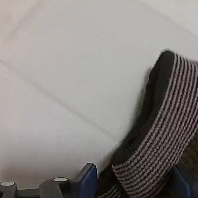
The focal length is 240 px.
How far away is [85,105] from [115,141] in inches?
1.80

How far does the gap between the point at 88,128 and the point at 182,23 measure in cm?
16.5

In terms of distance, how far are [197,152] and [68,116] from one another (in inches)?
4.88

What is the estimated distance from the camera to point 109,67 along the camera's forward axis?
245 millimetres

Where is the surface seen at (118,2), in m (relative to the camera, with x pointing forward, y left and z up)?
(0.265, -0.020, 0.112)

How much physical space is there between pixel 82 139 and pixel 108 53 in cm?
9.1

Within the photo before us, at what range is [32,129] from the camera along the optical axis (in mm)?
225

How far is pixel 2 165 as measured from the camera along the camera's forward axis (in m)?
0.214

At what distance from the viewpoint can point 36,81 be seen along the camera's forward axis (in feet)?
0.773

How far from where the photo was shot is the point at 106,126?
23.1cm

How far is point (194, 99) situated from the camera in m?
0.163

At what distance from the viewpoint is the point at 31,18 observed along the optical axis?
0.251 m

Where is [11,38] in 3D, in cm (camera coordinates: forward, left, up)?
(24.3, 9.6, 6.5)

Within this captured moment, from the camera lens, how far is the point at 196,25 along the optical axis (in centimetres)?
27.0

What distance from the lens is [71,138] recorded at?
226 mm

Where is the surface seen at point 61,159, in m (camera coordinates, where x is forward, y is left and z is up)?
(0.220, 0.036, -0.056)

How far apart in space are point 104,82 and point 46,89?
0.057 m

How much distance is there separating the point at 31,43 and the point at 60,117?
0.276 feet
